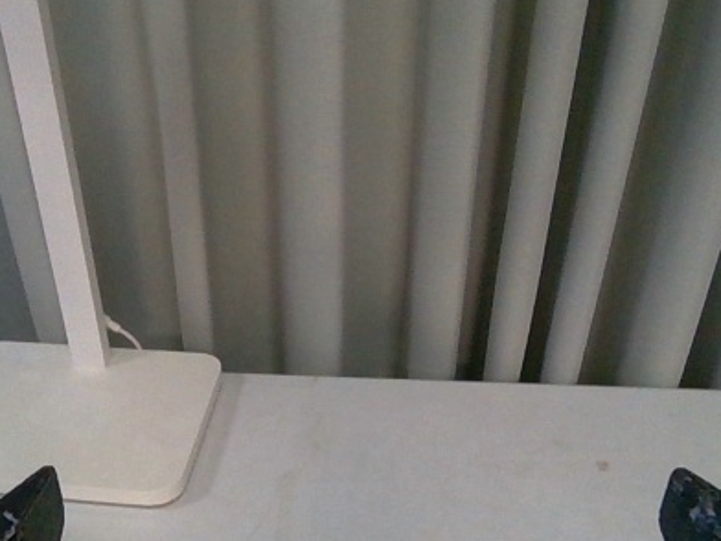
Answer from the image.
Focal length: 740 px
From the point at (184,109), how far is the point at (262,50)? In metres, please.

0.071

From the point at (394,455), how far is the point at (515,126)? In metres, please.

0.249

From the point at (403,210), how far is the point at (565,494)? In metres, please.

0.244

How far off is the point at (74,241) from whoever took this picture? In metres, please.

0.500

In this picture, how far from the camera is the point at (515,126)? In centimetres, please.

54.2

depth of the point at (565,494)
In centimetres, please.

47.8

